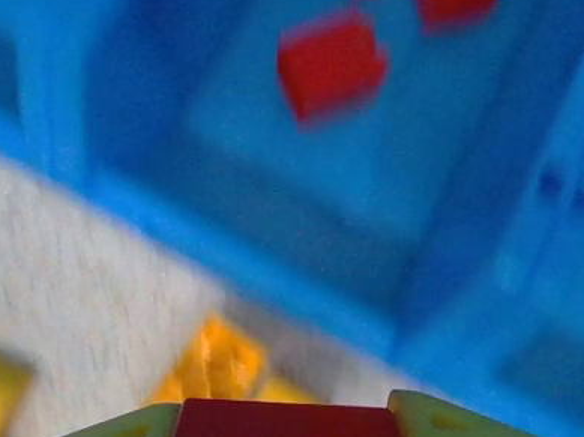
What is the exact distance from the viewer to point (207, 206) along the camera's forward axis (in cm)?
27.1

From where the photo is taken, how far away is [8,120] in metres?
0.222

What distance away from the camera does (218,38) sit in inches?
10.63

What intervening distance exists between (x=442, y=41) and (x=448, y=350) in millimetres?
167

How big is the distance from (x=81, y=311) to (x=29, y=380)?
0.119ft

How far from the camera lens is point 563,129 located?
0.554 ft

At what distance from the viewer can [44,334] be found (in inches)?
10.30

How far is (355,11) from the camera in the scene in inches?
11.50

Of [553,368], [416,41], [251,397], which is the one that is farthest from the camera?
[416,41]

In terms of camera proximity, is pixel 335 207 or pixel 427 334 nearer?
pixel 427 334

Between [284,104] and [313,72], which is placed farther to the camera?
[284,104]

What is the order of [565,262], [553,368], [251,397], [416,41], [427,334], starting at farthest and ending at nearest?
1. [416,41]
2. [553,368]
3. [251,397]
4. [427,334]
5. [565,262]

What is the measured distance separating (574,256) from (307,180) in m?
0.136

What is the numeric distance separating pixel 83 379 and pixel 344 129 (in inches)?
6.50

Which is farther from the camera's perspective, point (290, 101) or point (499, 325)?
point (290, 101)

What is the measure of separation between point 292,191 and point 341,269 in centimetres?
4.3

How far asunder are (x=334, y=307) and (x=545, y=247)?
78 mm

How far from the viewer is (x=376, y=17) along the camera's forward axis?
292 millimetres

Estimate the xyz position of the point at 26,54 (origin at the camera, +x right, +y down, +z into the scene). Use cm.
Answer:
(-8.1, -5.0, 17.6)

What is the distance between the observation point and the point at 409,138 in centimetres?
28.1

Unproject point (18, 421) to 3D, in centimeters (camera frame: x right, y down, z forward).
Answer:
(-12.0, 8.9, 25.4)

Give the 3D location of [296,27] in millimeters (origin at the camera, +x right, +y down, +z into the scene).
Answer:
(2, -94, 289)

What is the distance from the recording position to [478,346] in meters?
0.182
